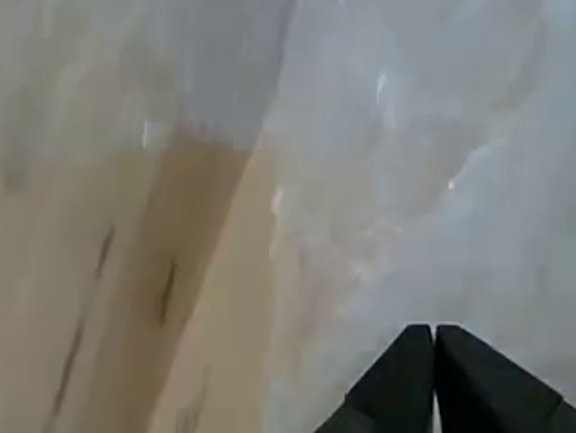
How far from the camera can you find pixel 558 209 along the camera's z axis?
16.8cm

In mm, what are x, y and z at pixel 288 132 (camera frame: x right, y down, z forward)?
(1, -24, 169)

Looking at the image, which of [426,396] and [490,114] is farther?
[490,114]

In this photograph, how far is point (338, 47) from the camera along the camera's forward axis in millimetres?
172

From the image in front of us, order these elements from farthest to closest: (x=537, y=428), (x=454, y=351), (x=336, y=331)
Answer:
(x=336, y=331) > (x=454, y=351) > (x=537, y=428)

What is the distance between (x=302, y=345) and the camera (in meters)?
0.163

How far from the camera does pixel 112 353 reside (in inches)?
6.41

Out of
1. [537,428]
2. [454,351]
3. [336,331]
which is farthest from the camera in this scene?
[336,331]

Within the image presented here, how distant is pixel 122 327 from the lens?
0.163m

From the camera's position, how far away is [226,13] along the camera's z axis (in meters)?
0.172

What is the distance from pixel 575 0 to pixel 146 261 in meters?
0.152

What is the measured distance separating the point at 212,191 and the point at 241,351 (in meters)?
0.045

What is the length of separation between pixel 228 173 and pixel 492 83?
0.083 m

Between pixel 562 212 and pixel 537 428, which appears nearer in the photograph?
pixel 537 428

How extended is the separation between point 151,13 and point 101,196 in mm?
53

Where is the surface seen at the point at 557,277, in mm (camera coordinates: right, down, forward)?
(82, 18, 166)

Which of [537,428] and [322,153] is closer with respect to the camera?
[537,428]

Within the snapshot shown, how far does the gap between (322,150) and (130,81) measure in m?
0.055

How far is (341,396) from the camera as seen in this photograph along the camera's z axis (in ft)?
0.531

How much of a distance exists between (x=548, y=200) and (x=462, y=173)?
2.9 cm

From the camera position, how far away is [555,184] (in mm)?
169

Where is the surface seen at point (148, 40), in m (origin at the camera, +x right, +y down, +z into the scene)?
(-0.037, -0.048, 0.171)

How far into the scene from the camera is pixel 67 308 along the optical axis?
0.164 metres
